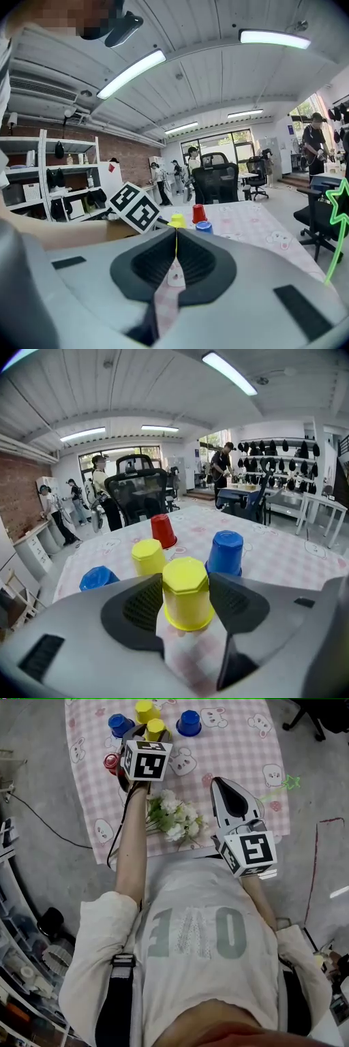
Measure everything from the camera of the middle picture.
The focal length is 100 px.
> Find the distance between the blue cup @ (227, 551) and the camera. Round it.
0.14 m
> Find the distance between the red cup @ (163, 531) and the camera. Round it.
0.26 m
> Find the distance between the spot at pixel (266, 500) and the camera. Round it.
1.35 m
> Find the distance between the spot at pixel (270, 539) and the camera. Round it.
0.22 m
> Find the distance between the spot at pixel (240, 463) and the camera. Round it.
2.26 m
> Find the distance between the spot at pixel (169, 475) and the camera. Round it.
2.98 m
